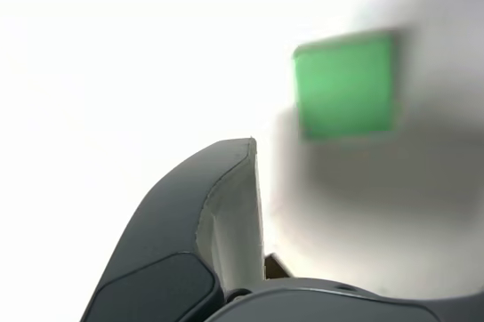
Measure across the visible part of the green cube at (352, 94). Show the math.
Real size: about 5.2 cm
Opposite edges: (345, 35), (358, 135)
Size in pixels = sqrt((358 - 345)^2 + (135 - 35)^2) = 101 px
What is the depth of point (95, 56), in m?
0.204
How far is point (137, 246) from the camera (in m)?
0.078
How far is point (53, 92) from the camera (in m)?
0.221
